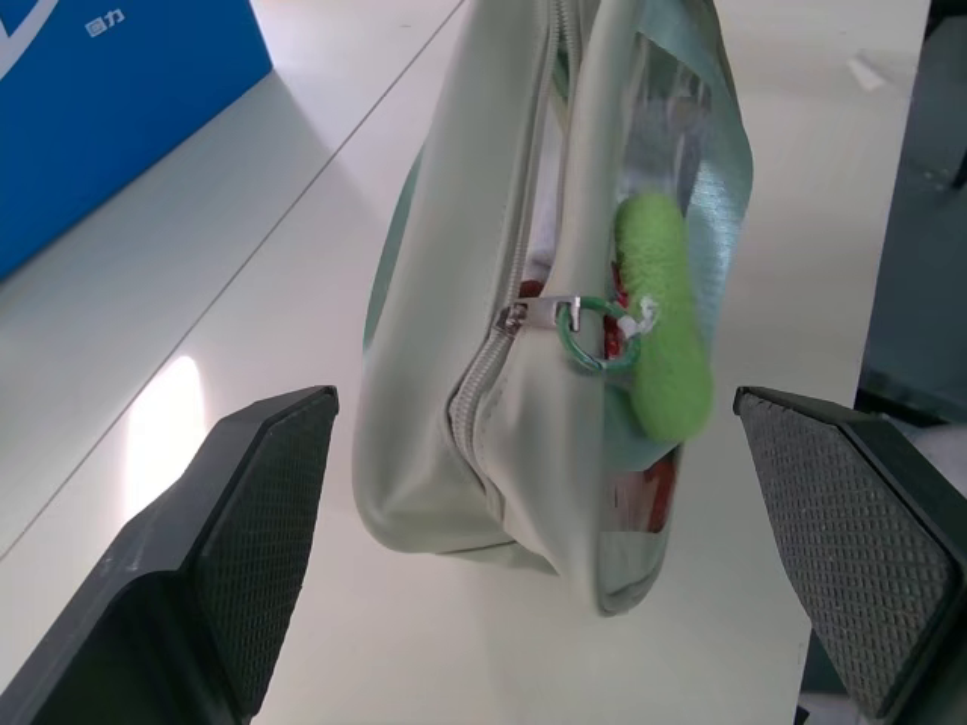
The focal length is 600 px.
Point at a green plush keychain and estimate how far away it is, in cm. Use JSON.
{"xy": [662, 257], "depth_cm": 14.7}
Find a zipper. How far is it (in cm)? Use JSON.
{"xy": [485, 369], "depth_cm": 13.4}
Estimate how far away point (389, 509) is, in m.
0.165
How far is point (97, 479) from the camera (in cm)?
34.4
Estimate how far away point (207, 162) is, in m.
0.492
